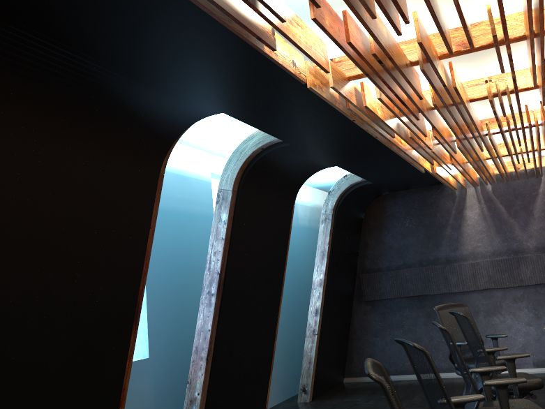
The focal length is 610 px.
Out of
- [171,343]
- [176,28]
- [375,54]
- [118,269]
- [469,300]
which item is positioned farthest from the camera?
[469,300]

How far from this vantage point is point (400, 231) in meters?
10.7

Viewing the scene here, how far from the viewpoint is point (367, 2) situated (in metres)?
3.00

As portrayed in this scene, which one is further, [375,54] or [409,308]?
[409,308]

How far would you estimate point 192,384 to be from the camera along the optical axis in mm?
6420

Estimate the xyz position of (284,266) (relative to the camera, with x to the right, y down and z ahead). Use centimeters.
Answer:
(15, 77, 788)

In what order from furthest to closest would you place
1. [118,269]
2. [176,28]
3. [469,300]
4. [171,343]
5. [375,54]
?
[469,300] → [171,343] → [118,269] → [375,54] → [176,28]

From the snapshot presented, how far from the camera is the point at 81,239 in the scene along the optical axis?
4436 mm

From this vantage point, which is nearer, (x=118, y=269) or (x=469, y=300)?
(x=118, y=269)

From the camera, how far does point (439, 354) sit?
33.6 ft

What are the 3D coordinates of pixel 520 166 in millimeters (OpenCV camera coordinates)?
(4052, -622, 9946)

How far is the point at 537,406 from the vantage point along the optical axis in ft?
15.4

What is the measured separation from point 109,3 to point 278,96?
6.33 feet

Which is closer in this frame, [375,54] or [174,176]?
[375,54]

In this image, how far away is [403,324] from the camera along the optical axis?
34.5ft

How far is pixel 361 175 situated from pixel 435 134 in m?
2.53

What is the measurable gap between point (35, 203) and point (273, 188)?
359 cm

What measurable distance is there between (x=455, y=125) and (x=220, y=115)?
256 cm

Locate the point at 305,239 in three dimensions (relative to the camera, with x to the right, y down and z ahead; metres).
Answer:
(0.61, 0.64, 11.59)

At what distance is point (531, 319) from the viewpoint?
383 inches

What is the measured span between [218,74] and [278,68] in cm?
41

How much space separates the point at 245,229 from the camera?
22.2 feet

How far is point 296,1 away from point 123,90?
138cm
